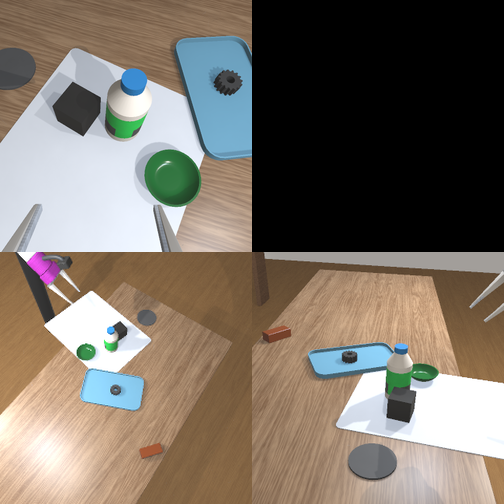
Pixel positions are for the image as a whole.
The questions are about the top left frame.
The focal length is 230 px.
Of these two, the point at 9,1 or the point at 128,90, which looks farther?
the point at 9,1

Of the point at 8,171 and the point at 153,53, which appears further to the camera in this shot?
the point at 153,53

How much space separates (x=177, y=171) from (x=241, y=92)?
202mm

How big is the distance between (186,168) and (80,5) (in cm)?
39.8

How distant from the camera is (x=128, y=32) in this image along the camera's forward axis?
47.8cm

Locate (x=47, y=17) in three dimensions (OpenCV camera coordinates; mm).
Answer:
(-161, -222, 470)

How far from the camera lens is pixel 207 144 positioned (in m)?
0.392

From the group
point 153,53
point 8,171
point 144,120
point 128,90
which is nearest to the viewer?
point 128,90

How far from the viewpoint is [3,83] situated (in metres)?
0.394

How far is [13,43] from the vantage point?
0.435 m

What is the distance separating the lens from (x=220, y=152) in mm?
389

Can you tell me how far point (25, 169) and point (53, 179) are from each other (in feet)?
0.150

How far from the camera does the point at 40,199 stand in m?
0.328

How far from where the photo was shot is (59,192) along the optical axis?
13.22 inches

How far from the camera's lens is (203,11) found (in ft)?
1.729

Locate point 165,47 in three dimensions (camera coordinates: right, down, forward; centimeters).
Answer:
(7.9, -15.7, 47.3)
